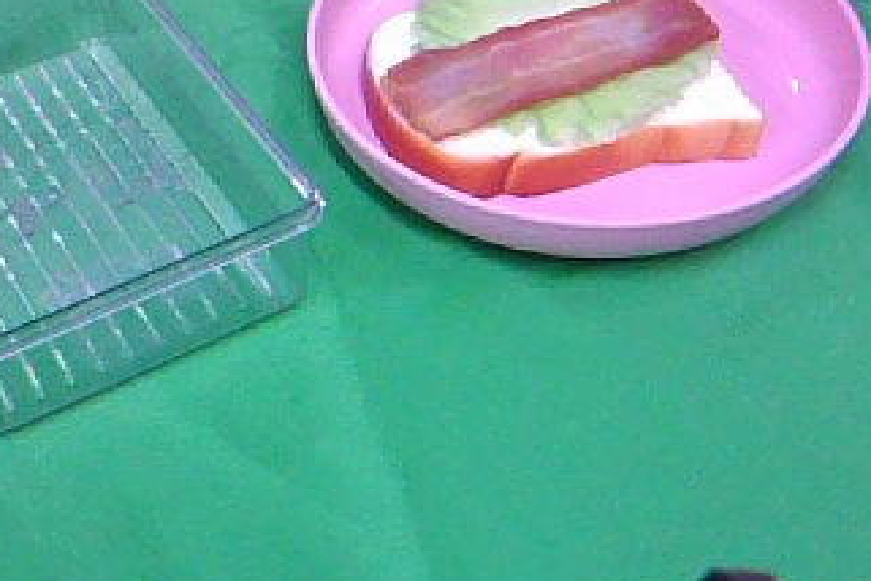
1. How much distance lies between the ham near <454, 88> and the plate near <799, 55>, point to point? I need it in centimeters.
In the real scene, the ham near <454, 88> and the plate near <799, 55> are separated by 14.4 centimeters, point to point.
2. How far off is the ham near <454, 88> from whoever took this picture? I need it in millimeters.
The range from the camera to the ham near <454, 88> is 497 millimeters.
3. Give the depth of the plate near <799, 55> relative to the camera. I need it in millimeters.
The plate near <799, 55> lies at roughly 528 millimeters from the camera.
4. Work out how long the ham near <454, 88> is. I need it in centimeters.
The actual length of the ham near <454, 88> is close to 12.7 centimeters.
